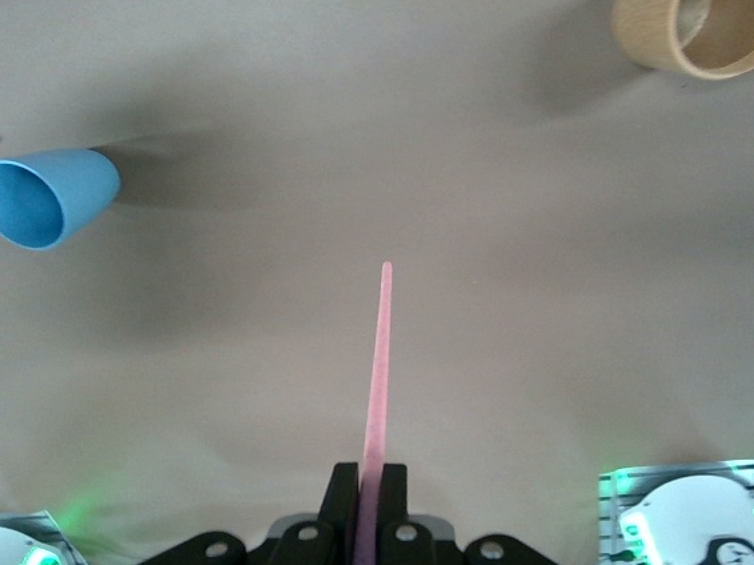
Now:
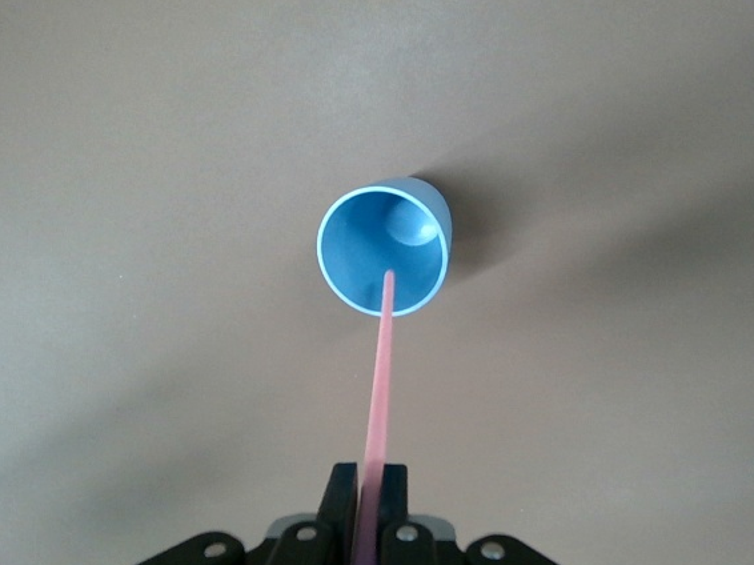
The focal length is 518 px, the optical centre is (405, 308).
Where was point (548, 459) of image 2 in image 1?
[187, 372]
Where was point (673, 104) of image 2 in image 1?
[275, 161]
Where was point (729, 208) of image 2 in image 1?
[306, 237]
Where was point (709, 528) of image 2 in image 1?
[290, 437]
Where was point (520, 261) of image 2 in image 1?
[172, 232]
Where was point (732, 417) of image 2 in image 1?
[304, 369]
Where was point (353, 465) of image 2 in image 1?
on the gripper
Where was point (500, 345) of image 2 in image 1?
[156, 286]
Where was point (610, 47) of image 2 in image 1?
[238, 110]
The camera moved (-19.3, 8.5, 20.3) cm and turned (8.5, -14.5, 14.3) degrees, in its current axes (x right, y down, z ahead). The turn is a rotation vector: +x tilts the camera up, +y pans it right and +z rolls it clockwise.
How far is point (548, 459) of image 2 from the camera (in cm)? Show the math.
Same point in image 1: (187, 372)
Lens distortion: small
With the camera's turn undone = (187, 372) rotated by (-8.5, 14.5, -14.3) degrees = (354, 480)
Disparity in x = 354 - 548 = -194 px
Pixels from centre = 354 - 405 = -51 px
Depth = (focal length * move right - pixels from centre * move ahead) / disparity = (518 * (-19.3) - (-51) * 20.3) / (-194) = (-9997.4 - (-1035.3)) / (-194) = -8962.1 / (-194) = 46.2 cm
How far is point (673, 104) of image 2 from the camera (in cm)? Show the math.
Same point in image 1: (275, 161)
Lens distortion: small
With the camera's turn undone = (275, 161) rotated by (-8.5, 14.5, -14.3) degrees = (388, 263)
Disparity in x = 388 - 673 = -285 px
Pixels from centre = 388 - 405 = -17 px
Depth = (focal length * move right - pixels from centre * move ahead) / disparity = (518 * (-19.3) - (-17) * 20.3) / (-285) = (-9997.4 - (-345.1)) / (-285) = -9652.3 / (-285) = 33.9 cm
